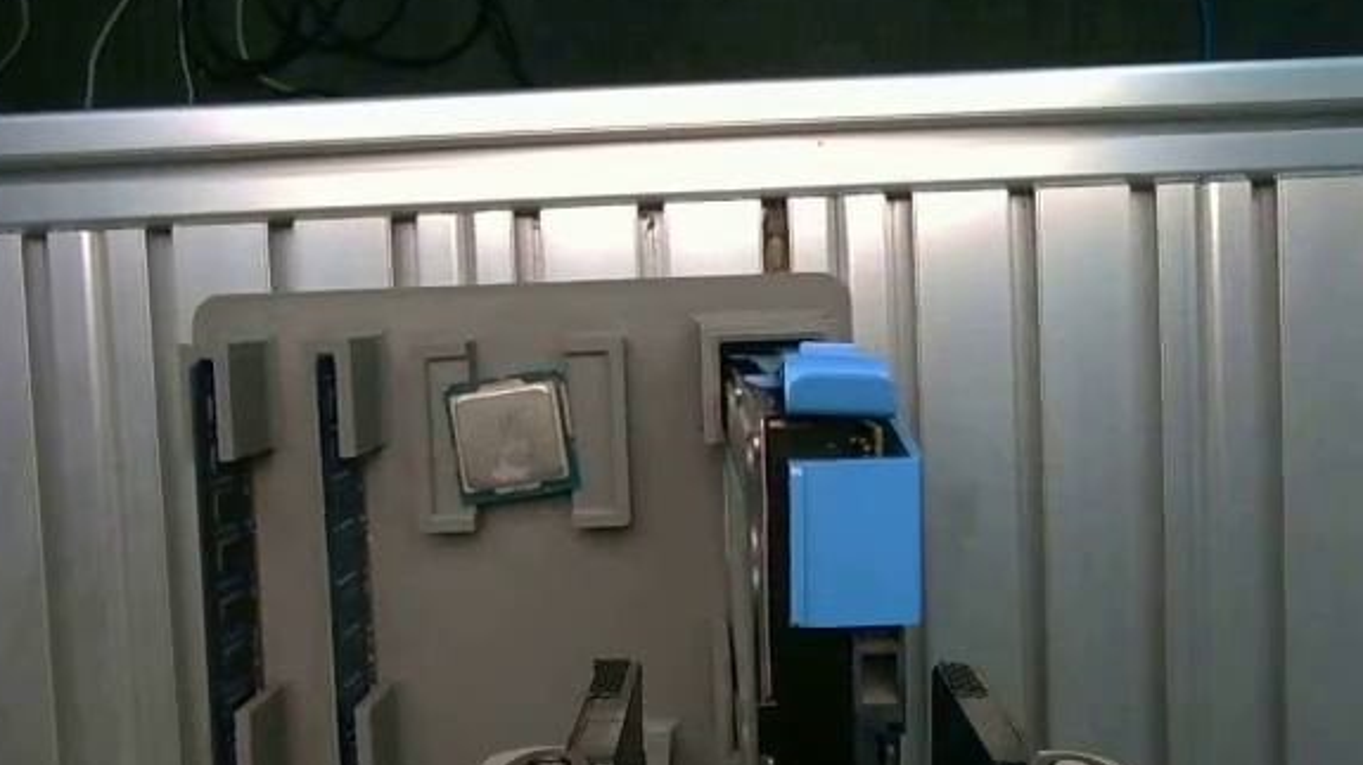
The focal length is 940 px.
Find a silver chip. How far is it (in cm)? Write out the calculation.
Position in the image: (510, 420)
Opposite edges: (457, 442), (565, 429)
Apparent size = sqrt((565 - 457)^2 + (442 - 429)^2) = 109 px
True size: about 3.3 cm
Distance from the camera = focal length * true size / apparent size = 940 * 3.3 / 109 = 28.5 cm
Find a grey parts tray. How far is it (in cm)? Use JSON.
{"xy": [494, 602], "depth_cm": 29.7}
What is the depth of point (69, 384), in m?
0.302
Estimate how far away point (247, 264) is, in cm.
30.0
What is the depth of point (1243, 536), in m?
0.308
